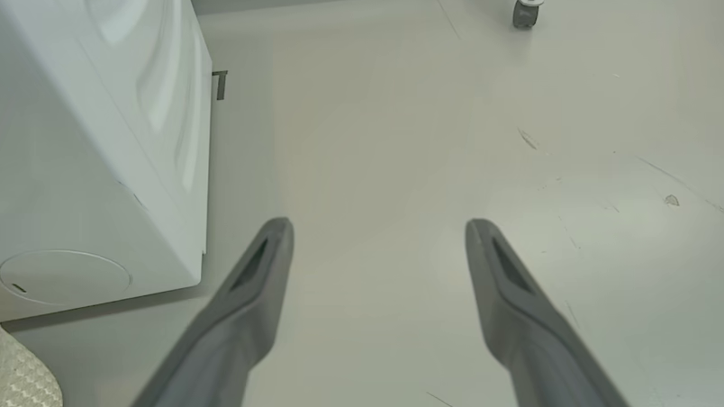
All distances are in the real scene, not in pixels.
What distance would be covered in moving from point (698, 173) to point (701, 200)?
1.94 inches

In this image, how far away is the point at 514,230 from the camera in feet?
1.748

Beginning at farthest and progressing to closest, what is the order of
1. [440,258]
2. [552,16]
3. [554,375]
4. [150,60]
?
1. [552,16]
2. [440,258]
3. [150,60]
4. [554,375]

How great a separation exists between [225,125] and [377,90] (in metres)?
0.240

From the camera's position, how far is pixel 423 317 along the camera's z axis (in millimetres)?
465

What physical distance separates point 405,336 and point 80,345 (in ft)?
1.083

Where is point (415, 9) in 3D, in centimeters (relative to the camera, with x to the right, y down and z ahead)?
(10.4, -37.7, 85.2)

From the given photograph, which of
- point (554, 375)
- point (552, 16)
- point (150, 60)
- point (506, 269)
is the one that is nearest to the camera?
point (554, 375)

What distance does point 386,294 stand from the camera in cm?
48.2

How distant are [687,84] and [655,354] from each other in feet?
1.589

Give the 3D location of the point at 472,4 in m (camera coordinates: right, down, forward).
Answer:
(0.217, -0.392, 0.861)

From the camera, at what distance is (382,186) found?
57.7 cm

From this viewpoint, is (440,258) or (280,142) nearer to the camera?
(440,258)

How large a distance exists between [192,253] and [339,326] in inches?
6.55

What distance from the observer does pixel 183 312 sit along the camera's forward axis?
47.1 cm

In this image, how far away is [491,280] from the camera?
0.089 metres

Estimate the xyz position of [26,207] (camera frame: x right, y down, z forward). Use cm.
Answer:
(-24.9, 0.3, 32.3)

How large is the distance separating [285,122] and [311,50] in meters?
0.186

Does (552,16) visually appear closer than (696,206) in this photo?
No

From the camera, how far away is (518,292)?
0.275 feet

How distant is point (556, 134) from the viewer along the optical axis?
63.2cm

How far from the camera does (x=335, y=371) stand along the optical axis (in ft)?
1.419

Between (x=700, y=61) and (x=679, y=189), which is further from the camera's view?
(x=700, y=61)
